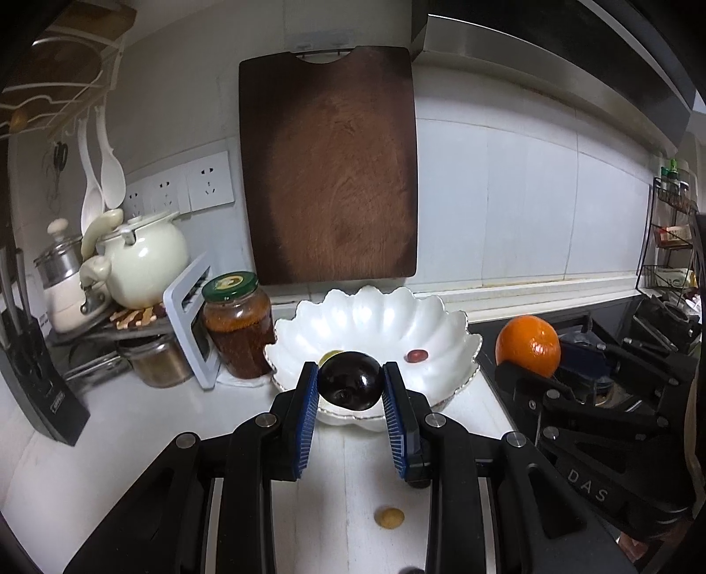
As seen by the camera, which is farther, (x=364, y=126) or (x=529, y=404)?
(x=364, y=126)

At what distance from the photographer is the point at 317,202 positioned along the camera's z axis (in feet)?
1.277

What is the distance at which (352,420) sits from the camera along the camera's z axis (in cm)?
24.6

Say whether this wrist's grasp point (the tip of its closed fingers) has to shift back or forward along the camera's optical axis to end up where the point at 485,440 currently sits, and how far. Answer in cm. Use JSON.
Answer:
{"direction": "back", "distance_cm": 6.5}

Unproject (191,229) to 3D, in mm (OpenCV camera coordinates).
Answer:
(-286, -127, 419)

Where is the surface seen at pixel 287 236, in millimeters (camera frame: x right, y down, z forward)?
(-97, -98, 410)

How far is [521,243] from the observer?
0.462 m

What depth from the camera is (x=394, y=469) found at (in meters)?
0.244

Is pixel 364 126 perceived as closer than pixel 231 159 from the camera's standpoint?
Yes

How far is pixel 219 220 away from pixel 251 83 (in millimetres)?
240

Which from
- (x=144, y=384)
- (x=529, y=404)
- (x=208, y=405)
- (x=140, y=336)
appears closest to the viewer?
(x=529, y=404)

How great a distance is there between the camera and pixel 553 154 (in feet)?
1.219

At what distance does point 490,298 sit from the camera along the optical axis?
502 millimetres

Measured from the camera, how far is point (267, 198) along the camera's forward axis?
0.381m

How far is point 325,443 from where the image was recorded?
0.281 meters

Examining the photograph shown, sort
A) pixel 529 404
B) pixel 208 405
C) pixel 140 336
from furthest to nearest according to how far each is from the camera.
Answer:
pixel 208 405
pixel 140 336
pixel 529 404

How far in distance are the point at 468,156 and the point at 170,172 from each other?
0.516 metres

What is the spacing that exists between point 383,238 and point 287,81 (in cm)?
29.3

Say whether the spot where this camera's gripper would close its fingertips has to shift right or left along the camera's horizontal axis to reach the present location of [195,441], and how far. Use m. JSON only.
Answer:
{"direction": "left", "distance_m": 0.043}

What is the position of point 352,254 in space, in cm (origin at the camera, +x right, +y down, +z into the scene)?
(0.5, -7.1, 42.8)

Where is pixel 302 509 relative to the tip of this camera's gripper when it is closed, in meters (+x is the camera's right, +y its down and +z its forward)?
(-0.046, 0.172, 0.075)

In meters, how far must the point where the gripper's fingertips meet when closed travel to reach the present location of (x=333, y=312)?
0.326

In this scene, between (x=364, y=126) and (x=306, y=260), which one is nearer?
(x=364, y=126)

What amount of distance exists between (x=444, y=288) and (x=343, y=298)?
0.196 meters

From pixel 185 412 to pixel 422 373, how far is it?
1.142ft

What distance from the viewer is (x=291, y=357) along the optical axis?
371mm

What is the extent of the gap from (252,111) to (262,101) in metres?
0.022
